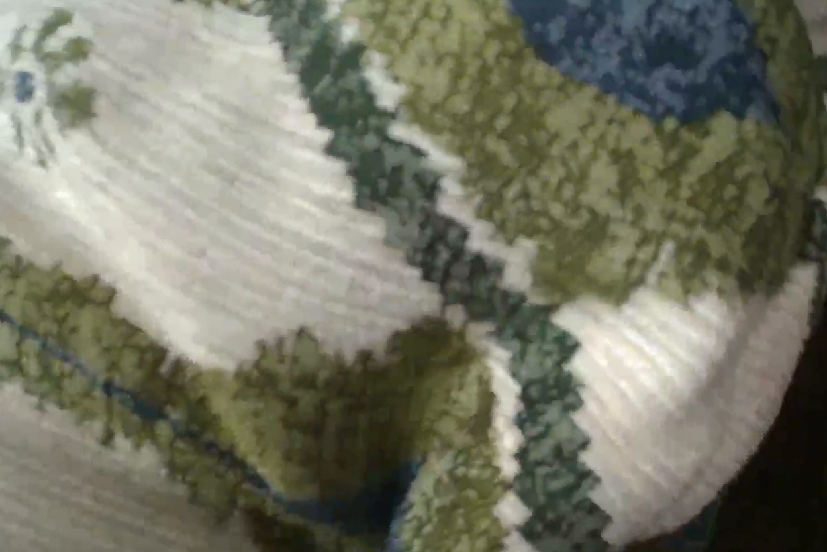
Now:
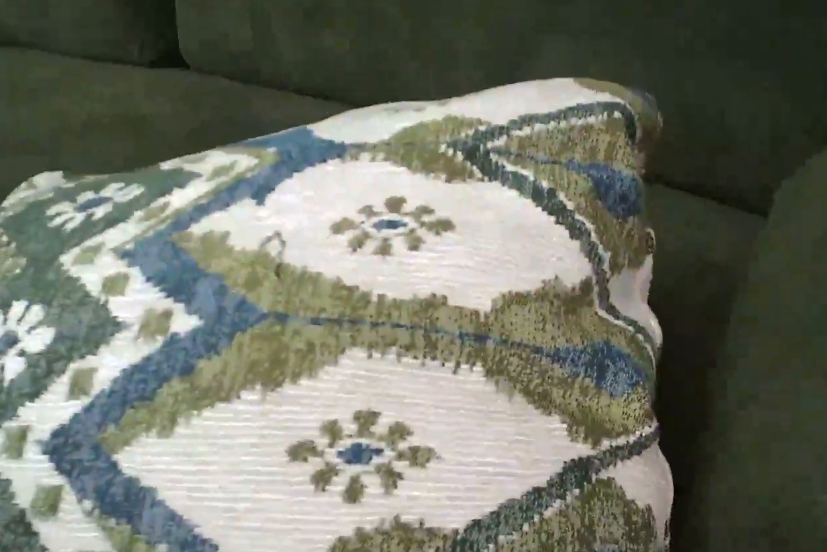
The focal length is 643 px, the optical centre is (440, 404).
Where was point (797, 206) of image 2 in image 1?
out of view
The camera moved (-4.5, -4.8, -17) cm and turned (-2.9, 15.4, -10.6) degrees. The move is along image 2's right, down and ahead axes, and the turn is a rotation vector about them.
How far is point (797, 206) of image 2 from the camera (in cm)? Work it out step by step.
Same point in image 1: out of view, so can't triangulate
Depth ≈ 45.2 cm
